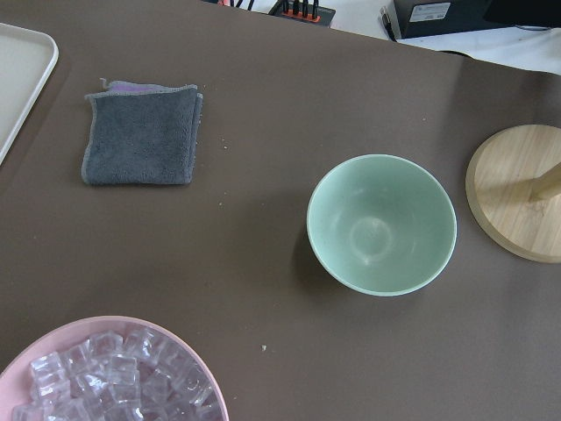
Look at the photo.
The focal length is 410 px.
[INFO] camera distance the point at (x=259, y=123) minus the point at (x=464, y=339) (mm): 85
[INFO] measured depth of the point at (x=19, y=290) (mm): 431
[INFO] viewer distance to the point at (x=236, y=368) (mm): 393
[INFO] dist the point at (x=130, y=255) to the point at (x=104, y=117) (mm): 170
